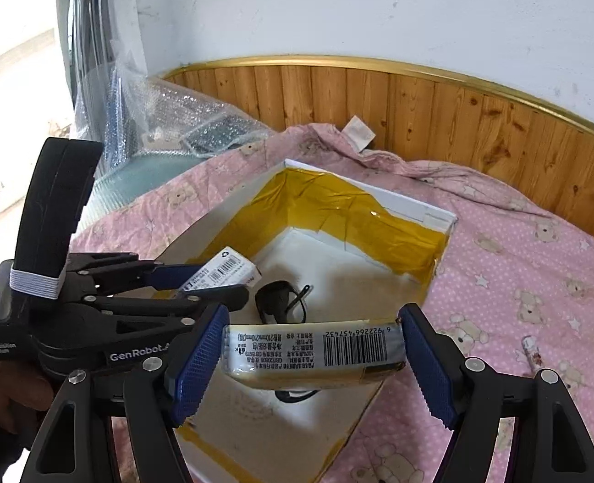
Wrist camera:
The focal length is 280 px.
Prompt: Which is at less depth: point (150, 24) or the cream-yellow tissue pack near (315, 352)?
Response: the cream-yellow tissue pack near (315, 352)

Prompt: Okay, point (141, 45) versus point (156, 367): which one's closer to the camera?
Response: point (156, 367)

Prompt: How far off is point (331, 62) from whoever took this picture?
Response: ~49.7 centimetres

